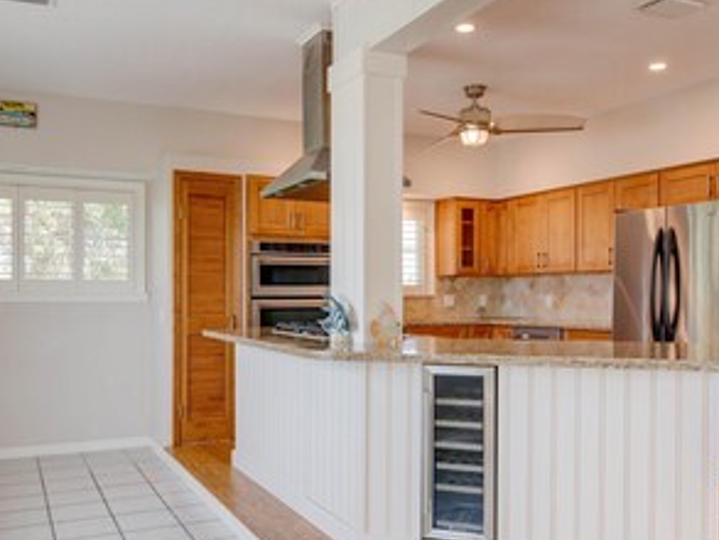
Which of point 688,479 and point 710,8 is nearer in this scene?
point 688,479

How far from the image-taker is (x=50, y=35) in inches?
166

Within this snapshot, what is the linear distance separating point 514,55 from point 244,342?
2467 millimetres

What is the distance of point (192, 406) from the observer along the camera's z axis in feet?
17.8

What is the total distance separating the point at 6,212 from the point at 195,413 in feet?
6.85

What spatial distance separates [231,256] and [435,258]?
2186 mm

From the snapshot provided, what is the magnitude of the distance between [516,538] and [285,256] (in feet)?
10.7

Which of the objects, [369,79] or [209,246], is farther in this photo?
[209,246]

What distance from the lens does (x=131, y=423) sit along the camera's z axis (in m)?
5.61

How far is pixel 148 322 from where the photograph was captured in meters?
5.71

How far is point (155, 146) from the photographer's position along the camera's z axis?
5.68 metres

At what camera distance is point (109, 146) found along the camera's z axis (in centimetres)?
552

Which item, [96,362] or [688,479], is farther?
[96,362]

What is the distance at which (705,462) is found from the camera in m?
2.66

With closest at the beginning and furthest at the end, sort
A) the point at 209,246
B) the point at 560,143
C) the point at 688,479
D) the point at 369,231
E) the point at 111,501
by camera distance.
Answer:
the point at 688,479
the point at 369,231
the point at 111,501
the point at 209,246
the point at 560,143

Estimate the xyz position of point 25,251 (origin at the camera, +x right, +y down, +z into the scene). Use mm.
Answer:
(-2557, -132, 5377)

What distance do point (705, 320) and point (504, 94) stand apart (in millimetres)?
2195

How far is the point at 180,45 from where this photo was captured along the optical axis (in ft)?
14.4

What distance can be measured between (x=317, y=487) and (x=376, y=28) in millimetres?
2205

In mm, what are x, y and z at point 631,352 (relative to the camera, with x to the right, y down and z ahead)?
(1136, 351, 3022)

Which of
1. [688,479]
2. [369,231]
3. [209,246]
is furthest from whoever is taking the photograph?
[209,246]

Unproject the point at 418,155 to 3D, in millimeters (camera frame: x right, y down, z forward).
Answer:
(539, -1053, 6790)

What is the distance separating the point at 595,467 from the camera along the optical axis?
278 cm
